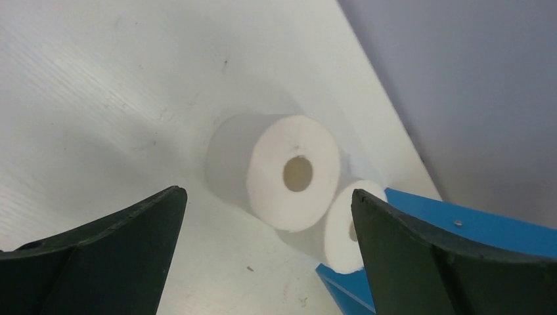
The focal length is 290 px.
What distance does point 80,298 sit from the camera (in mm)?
72

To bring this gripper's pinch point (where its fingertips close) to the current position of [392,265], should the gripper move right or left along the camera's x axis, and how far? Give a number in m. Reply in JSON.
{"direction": "right", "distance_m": 0.044}

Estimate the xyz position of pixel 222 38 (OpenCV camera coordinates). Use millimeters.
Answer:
(-60, -135, 311)

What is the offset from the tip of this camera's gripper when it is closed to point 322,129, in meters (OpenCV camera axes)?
(0.049, -0.047, 0.125)

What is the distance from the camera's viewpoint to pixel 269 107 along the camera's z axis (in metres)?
0.356

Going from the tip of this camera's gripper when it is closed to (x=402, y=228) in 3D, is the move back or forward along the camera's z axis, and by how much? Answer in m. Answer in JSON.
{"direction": "back", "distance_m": 0.059}

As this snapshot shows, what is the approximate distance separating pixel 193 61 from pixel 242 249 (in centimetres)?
23.1

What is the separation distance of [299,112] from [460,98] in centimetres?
23.2

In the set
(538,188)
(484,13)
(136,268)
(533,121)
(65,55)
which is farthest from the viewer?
(538,188)

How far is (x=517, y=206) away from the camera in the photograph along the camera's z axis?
1.673 ft

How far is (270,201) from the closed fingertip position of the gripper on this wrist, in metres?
0.104

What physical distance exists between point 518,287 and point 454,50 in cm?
38.4

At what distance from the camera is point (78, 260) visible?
2.79 inches

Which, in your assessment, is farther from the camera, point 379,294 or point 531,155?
point 531,155

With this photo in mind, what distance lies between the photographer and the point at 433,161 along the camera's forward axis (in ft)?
1.824

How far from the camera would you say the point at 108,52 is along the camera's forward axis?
25.5cm

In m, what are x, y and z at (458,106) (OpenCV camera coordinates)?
(0.267, -0.080, 0.413)

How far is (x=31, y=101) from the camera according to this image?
9.06 inches

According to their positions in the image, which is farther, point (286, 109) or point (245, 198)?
point (286, 109)

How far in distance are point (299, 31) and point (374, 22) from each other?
0.111 m

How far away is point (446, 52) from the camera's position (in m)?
0.357

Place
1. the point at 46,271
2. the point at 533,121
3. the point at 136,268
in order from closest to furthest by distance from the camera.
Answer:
1. the point at 46,271
2. the point at 136,268
3. the point at 533,121

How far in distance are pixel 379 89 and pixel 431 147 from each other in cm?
16.5

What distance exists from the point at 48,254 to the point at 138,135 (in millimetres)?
236

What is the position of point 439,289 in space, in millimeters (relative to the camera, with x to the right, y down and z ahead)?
(39, 31, 68)

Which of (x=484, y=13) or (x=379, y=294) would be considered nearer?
(x=379, y=294)

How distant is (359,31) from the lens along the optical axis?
1.365 ft
